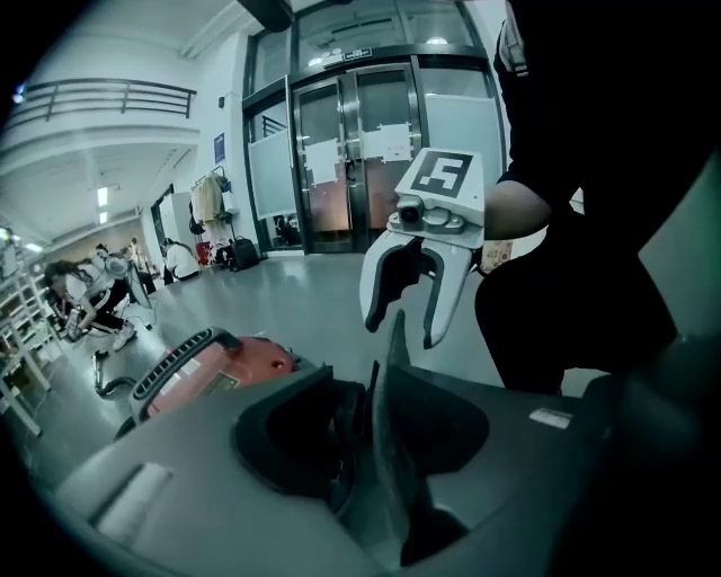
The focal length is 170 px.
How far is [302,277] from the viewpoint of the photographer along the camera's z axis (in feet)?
5.254

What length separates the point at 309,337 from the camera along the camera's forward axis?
2.848 feet

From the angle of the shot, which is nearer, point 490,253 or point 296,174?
point 490,253

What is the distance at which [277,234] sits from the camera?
2472 millimetres

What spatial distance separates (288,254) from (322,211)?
32.43 inches

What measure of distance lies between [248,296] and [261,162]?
6.719ft

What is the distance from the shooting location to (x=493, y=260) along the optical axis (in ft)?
4.398

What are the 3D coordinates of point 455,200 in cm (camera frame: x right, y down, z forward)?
(9.2, -8.2, 14.2)

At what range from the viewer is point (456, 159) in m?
0.149

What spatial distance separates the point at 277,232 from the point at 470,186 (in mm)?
2807

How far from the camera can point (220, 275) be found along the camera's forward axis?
1.926 meters

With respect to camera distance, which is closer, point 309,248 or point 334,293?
point 334,293

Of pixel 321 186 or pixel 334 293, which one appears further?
pixel 321 186

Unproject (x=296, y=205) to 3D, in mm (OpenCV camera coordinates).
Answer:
(-827, -1047, 2043)

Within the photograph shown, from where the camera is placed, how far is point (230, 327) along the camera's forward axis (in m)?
0.952

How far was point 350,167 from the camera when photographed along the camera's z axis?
5.689 feet

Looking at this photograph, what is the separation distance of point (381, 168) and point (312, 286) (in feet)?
4.842

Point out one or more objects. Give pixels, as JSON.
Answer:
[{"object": "vacuum cleaner", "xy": [214, 366]}]
